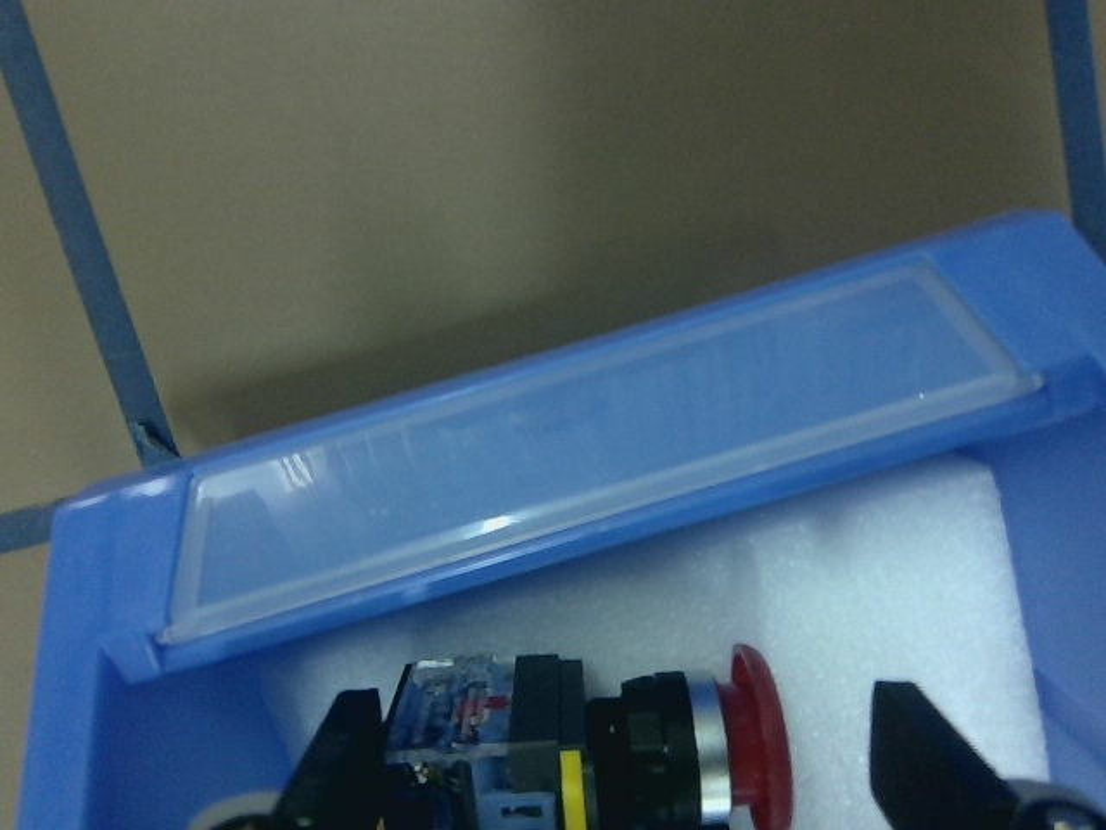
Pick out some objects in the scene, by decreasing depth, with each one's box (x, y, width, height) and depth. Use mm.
white foam sheet: [266, 456, 781, 374]; 182 mm
blue plastic bin: [19, 214, 1087, 616]; 141 mm

